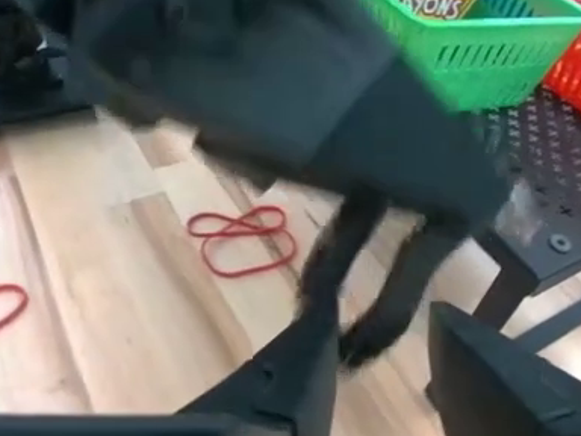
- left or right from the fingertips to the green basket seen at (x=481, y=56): Right
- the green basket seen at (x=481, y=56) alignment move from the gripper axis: 5.4 cm to the right, 5.3 cm up
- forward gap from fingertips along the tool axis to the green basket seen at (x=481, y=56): 15.0 cm
